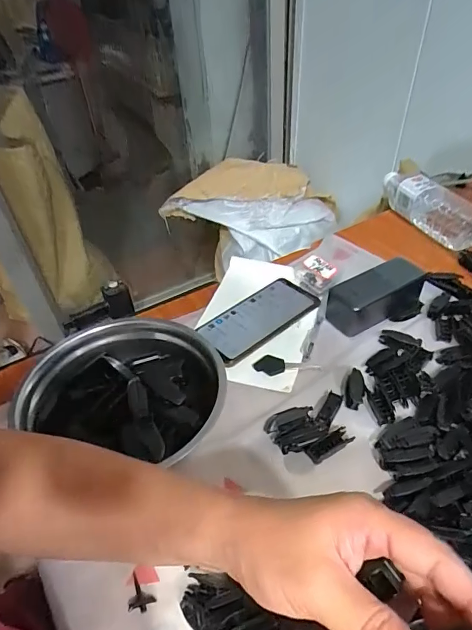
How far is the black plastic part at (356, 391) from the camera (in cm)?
46.1
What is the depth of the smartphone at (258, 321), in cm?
54.3
